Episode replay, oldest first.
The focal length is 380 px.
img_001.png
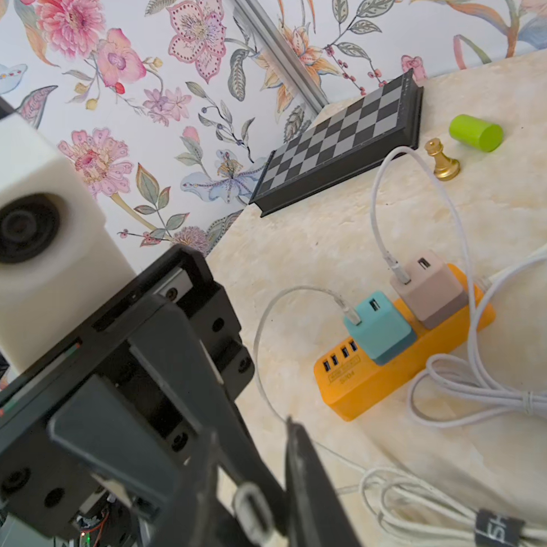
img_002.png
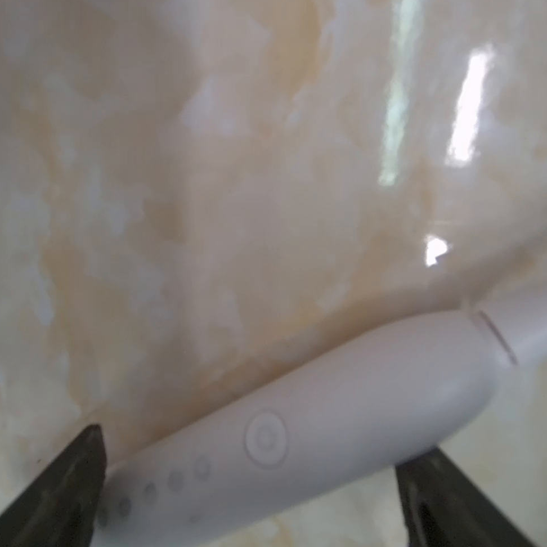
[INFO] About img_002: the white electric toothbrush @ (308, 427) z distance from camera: 7.4 cm.
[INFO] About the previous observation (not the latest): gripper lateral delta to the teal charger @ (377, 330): Right: 9.8 cm.
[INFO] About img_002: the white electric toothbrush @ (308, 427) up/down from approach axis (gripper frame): Up: 2.3 cm.
